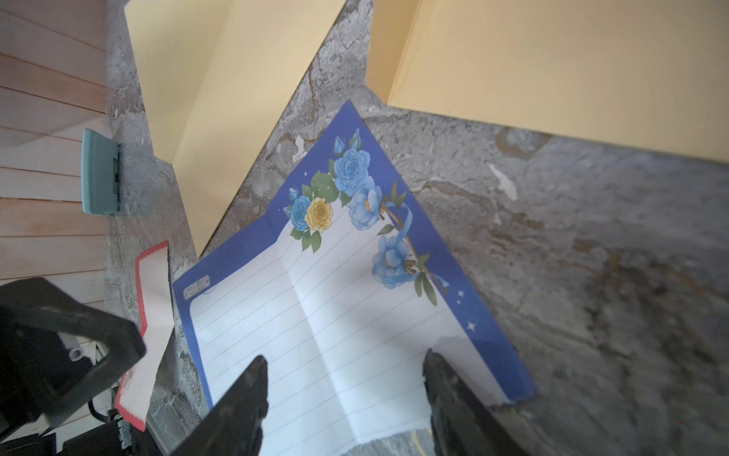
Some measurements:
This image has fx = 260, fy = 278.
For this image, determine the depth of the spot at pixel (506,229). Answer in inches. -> Approx. 3.4in
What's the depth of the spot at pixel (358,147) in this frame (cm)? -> Approx. 12.3cm
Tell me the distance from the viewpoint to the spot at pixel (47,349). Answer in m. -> Approx. 0.118m
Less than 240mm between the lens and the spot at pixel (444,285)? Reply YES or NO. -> YES
